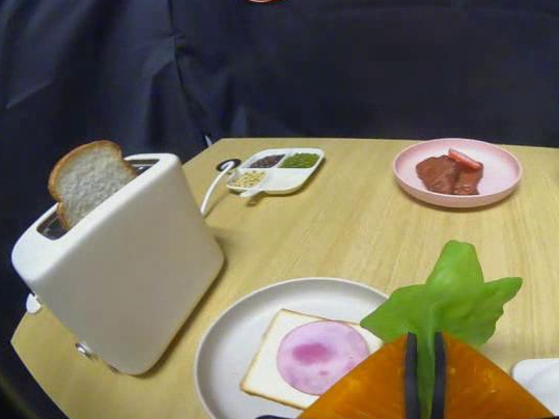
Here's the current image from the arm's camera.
lens-to-point at (503, 342) distance	23.5 centimeters
viewer distance to the point at (454, 99)	64.2 centimeters
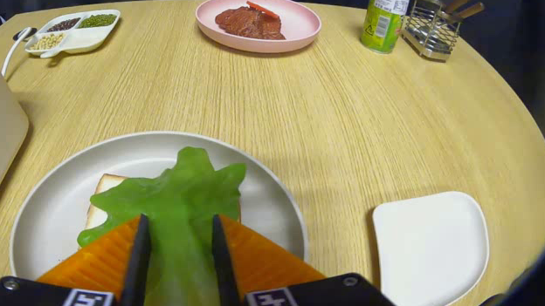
lens-to-point at (108, 295) distance	6.7 centimeters
viewer distance to the point at (254, 283)	9.2 centimeters
